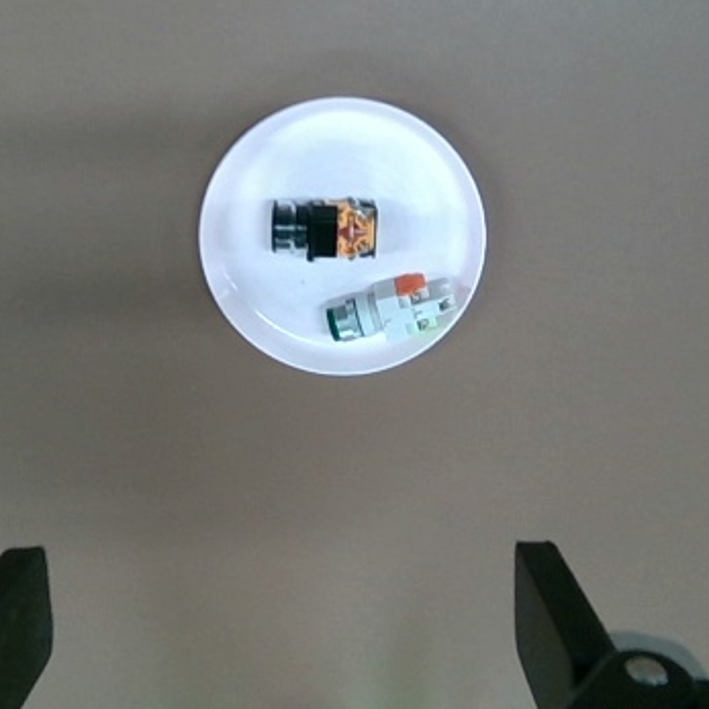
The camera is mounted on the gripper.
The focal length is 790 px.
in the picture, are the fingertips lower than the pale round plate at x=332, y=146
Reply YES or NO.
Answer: YES
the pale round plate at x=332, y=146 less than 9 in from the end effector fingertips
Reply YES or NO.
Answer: NO
